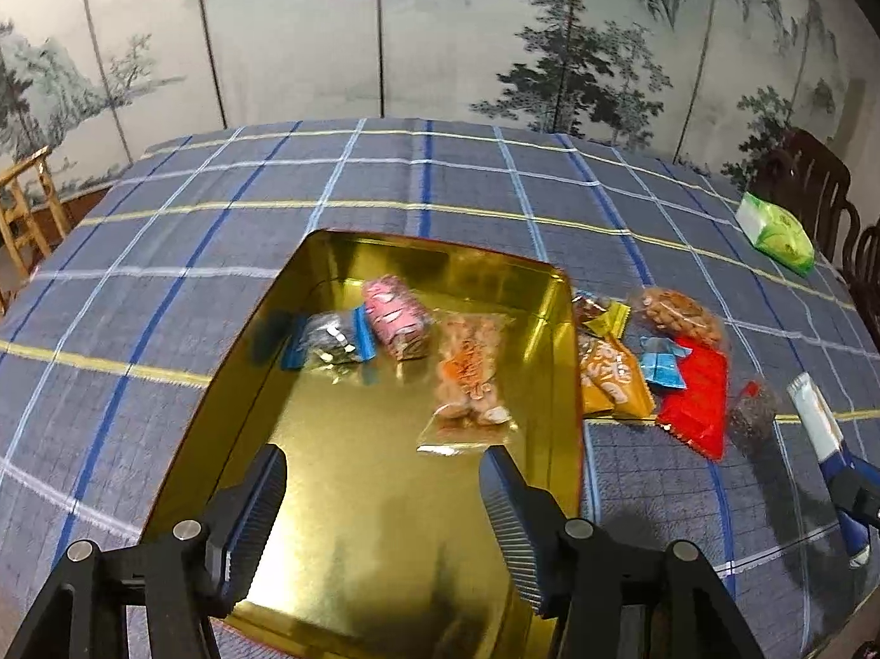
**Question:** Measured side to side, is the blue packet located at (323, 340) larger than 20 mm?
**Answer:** yes

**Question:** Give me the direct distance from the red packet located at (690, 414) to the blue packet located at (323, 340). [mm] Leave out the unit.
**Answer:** 248

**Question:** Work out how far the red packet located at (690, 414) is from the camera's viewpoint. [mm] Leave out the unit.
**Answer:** 199

